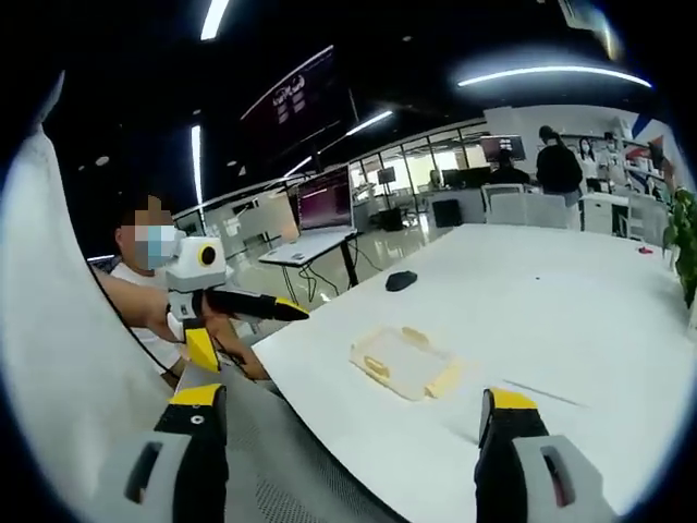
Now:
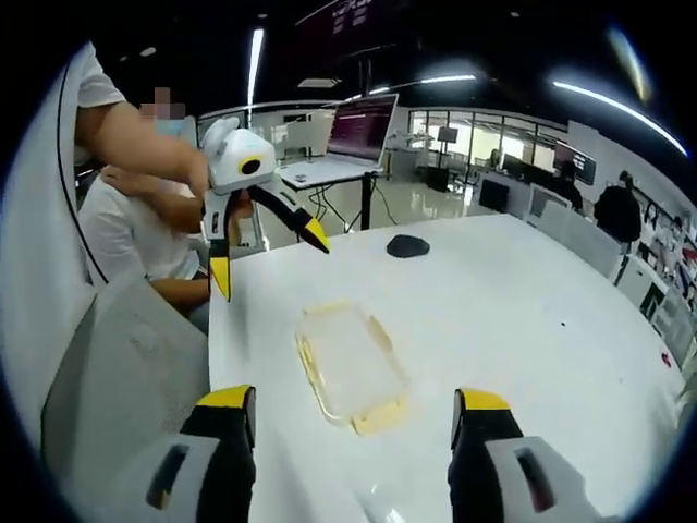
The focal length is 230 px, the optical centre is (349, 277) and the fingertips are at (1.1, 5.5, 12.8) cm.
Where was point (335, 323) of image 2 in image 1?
[382, 342]
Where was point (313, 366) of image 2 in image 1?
[384, 371]
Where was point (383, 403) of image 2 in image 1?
[439, 373]
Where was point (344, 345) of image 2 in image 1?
[394, 354]
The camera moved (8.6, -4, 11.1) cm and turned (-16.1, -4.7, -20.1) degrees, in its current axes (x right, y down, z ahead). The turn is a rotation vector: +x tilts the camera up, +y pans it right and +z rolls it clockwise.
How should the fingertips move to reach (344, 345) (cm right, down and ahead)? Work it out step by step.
Same point in image 1: (394, 354)
Lens distortion: small
Corrected for the turn = (394, 354) rotated by (16.1, 4.7, 20.1) degrees = (393, 302)
Disparity in x = 393 − 344 = 49 px
Pixels from centre = 393 − 349 = 44 px
Depth = (focal length × move right − pixels from centre × move ahead) ÷ disparity = (230 × 8.6 − 44 × 11.1) ÷ 49 = (1978 − 488.4) ÷ 49 = 1489.6 ÷ 49 = 30.4 cm
Right of the camera ≈ -0.7 cm
Down from the camera ≈ 9.4 cm
Offset = (right, down, depth) − fingertips = (-0.7, 9.4, 30.4) − (1.1, 5.5, 12.8) = (-1.8, 3.9, 17.6) cm
Would closing now pinch that exact spot? no
